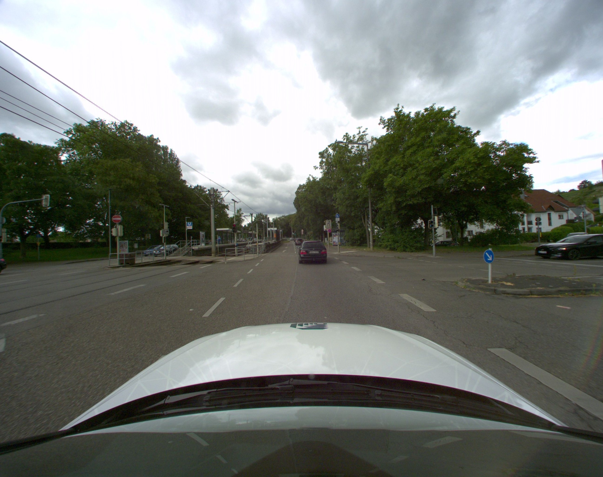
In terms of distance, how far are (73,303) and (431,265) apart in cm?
1422

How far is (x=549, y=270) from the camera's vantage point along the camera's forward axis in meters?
9.29

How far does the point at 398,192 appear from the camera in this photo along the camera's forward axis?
1779 centimetres

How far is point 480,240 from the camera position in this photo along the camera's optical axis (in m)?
22.3

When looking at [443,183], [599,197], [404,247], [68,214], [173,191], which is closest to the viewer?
[599,197]

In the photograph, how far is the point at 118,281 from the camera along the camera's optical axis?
853cm

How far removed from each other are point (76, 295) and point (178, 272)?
4530 millimetres

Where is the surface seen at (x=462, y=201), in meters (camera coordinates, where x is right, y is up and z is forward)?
(12.49, 2.80, 17.95)

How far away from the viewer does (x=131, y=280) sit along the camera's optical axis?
9.09 meters

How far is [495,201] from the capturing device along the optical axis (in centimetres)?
1847

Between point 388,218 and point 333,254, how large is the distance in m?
6.23

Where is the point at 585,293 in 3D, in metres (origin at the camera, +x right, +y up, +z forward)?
(7.14, -1.42, 5.76)

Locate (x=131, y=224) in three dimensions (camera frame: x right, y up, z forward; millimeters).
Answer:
(-28768, 2077, 37271)

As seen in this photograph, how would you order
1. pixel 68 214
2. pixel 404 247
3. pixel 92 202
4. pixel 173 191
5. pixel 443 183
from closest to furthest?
pixel 443 183, pixel 404 247, pixel 68 214, pixel 92 202, pixel 173 191

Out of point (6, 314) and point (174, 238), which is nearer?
point (6, 314)

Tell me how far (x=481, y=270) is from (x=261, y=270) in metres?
10.0

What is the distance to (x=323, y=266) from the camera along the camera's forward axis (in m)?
12.5

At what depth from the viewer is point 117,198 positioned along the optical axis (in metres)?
36.1

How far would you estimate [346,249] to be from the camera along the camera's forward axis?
1069 inches

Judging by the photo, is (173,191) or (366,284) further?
(173,191)

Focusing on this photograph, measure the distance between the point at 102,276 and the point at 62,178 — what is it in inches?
1182

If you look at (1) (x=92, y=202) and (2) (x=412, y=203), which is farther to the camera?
(1) (x=92, y=202)

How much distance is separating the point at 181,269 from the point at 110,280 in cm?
308
